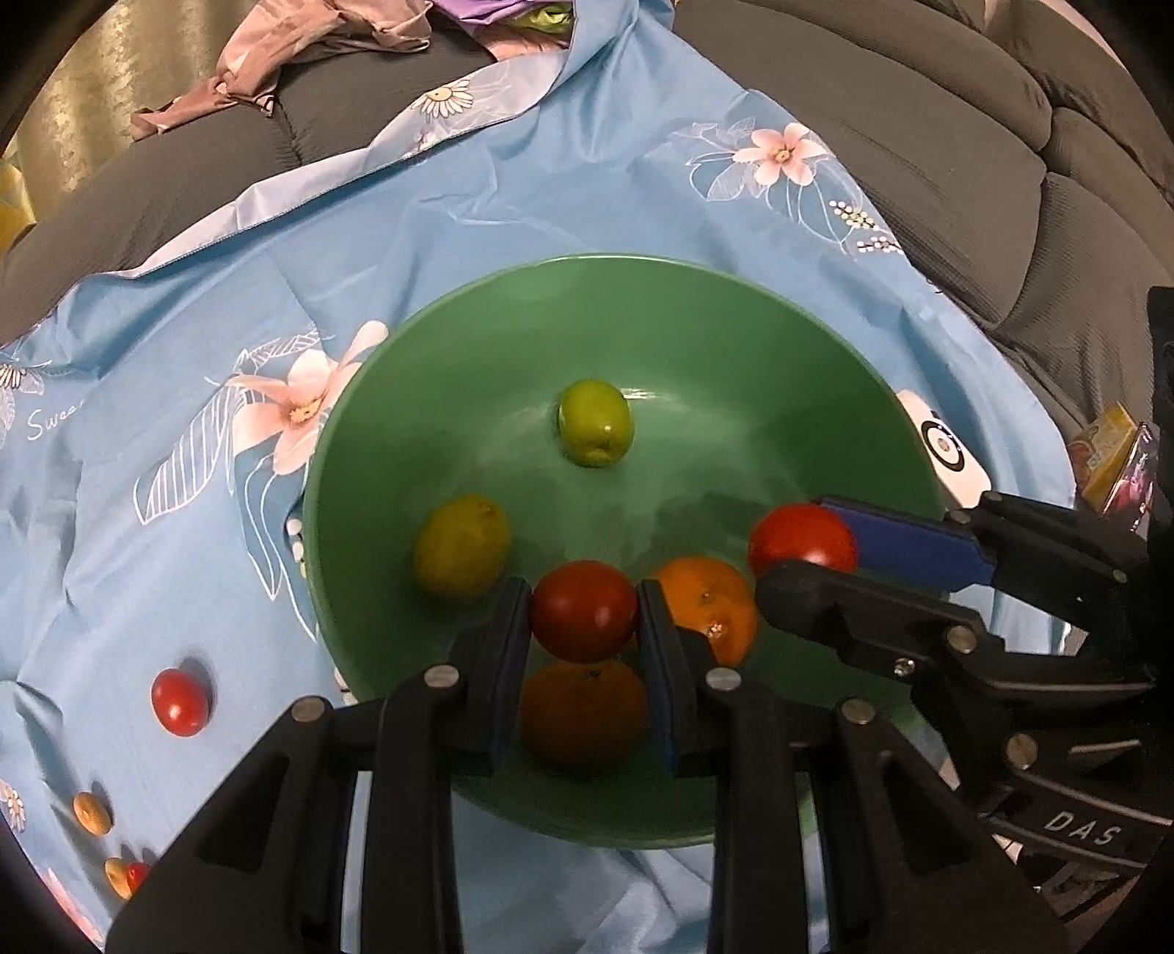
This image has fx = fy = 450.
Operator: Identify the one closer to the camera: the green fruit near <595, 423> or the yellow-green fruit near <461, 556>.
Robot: the yellow-green fruit
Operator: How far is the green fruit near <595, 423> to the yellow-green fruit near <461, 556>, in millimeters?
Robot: about 79 mm
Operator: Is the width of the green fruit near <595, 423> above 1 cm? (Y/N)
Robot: Y
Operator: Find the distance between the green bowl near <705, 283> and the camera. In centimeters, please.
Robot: about 17.7 cm
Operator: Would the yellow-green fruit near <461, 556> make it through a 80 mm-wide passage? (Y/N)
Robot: Y
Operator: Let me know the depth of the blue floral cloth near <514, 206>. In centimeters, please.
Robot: about 35.1 cm
